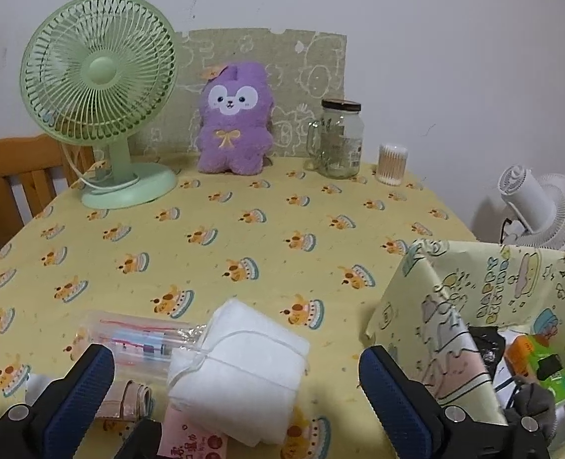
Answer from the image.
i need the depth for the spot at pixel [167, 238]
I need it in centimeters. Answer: 34.4cm from the camera.
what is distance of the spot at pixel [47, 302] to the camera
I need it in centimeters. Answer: About 23.1cm.
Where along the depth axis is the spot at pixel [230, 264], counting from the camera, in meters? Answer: The camera is 0.307m from the spot at pixel [230, 264].
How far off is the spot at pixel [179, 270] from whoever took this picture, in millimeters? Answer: About 295mm from the camera.
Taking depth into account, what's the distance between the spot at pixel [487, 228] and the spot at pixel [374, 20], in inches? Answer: The distance is about 24.8in.
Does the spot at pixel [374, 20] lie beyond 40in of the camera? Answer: No
